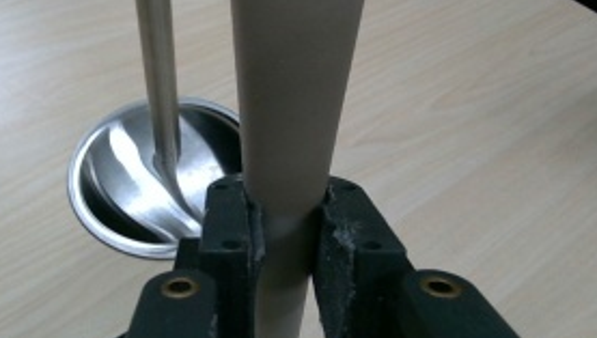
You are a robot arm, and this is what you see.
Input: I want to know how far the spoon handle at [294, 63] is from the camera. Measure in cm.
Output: 7.0
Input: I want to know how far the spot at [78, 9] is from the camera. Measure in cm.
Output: 44.2
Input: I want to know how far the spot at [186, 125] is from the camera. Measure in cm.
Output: 36.3
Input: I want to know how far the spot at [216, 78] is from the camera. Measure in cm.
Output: 41.0
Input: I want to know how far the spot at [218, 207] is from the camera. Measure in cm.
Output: 9.0
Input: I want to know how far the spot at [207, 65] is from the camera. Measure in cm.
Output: 41.9
